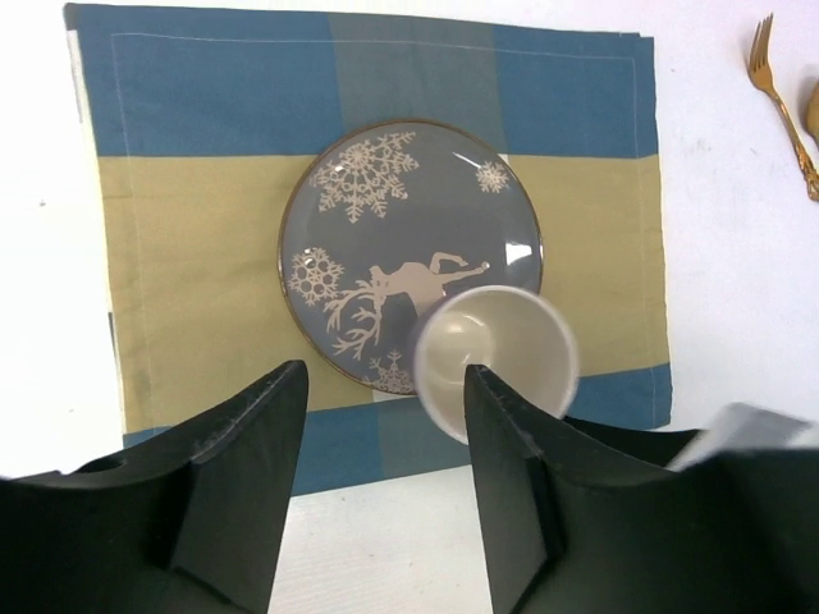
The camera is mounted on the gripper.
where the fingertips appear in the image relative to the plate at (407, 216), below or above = below
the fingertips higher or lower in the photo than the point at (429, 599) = higher
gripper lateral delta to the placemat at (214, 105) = 13.5 cm to the left
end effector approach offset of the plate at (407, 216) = 23.1 cm
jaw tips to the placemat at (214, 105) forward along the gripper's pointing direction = 26.5 cm
